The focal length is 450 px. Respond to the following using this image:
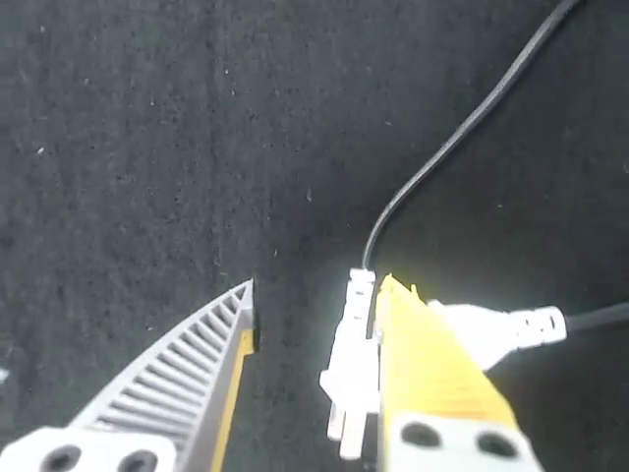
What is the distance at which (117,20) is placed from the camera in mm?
131

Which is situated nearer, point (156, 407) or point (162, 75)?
point (156, 407)

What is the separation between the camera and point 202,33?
4.96 inches

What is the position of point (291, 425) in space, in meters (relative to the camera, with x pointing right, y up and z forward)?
(-0.004, -0.062, 0.142)

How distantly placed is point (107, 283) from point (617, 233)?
0.505ft

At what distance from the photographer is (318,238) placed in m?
0.13

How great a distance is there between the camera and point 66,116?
13.6 cm

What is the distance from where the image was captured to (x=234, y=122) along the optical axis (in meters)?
0.13

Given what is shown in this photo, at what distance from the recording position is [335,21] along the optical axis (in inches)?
4.88

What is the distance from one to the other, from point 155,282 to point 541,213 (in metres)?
0.12

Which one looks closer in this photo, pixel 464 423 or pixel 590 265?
pixel 464 423

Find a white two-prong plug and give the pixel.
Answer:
(349,384)

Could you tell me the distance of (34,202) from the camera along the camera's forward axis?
140mm

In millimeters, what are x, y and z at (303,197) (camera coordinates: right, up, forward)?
(0, 10, 131)

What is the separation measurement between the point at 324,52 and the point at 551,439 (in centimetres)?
13.6

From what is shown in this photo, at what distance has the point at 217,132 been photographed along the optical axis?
13.0 cm

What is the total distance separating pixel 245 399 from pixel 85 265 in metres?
0.07
